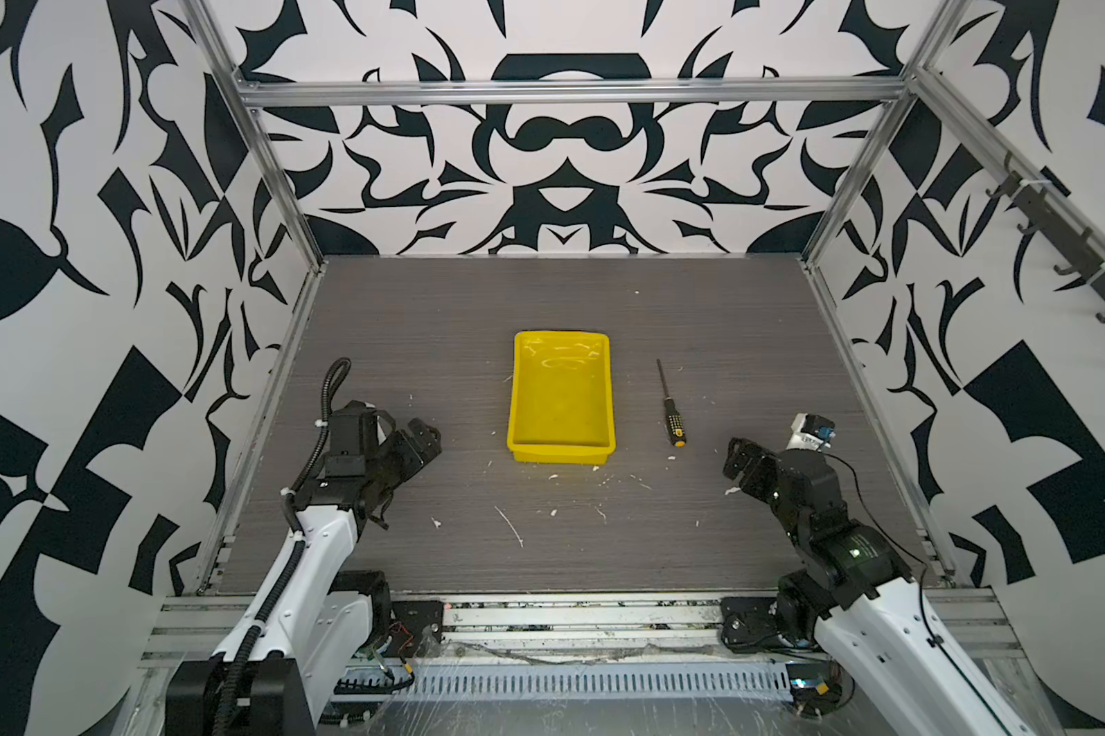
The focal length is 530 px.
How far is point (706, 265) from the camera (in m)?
1.265
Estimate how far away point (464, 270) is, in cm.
125.2
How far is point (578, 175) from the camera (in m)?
1.116
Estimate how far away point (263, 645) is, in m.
0.433
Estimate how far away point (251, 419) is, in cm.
102.8
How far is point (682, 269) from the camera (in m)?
1.250
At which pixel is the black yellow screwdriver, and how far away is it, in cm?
(676, 426), 93.4 cm
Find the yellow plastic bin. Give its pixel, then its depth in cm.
(560, 379), 102.1 cm
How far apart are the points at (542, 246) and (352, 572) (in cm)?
80.7
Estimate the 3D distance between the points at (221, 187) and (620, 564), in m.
0.935
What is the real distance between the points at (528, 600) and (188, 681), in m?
0.478
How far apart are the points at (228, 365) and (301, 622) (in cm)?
62.4
